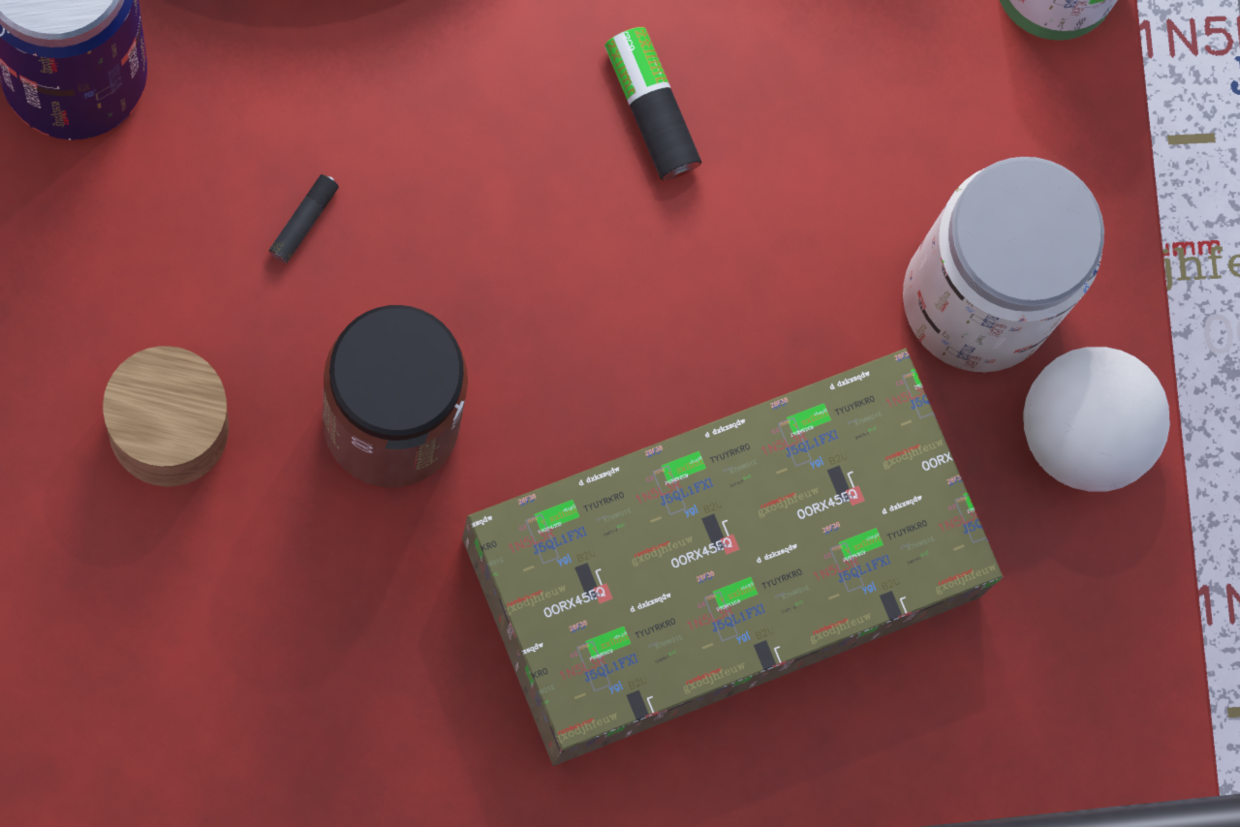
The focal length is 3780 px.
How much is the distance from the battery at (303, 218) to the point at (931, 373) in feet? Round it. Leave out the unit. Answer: 1
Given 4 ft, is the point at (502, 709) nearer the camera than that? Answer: no
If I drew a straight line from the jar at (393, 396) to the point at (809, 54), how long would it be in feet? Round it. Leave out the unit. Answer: 1
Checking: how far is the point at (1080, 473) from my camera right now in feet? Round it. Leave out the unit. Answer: 6
